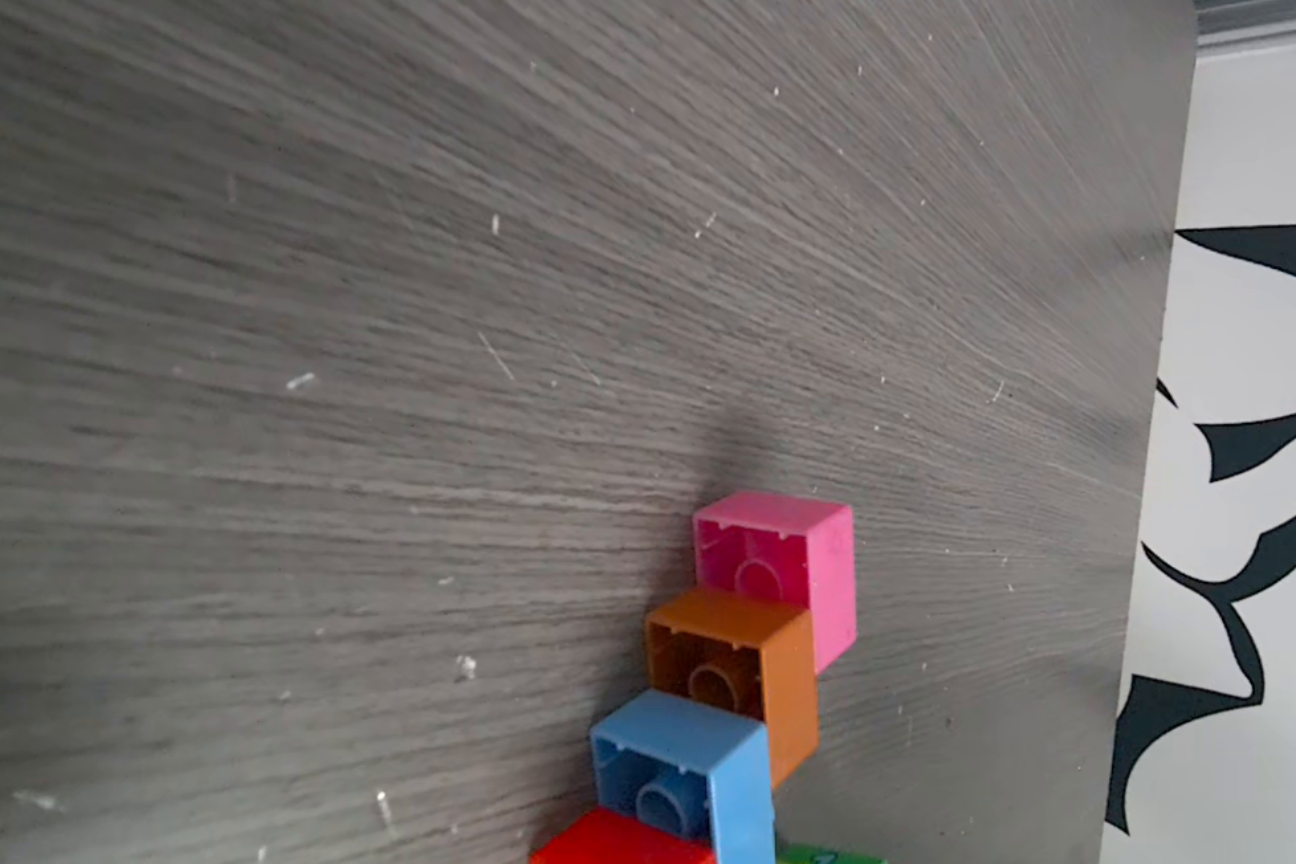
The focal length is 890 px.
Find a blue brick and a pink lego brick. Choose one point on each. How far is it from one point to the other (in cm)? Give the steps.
Blue brick: pixel (675, 753), depth: about 16.9 cm
Pink lego brick: pixel (771, 543), depth: about 18.9 cm
Difference across the image: about 4.1 cm
Depth difference = 18.9 - 16.9 = 2.0 cm
Straight-line distance = sqrt(difference across the image^2 + depth difference^2) = sqrt(4.1^2 + 2.0^2) = 4.6 cm
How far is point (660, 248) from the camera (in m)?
0.186
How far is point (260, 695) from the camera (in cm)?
12.5
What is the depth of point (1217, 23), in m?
0.675
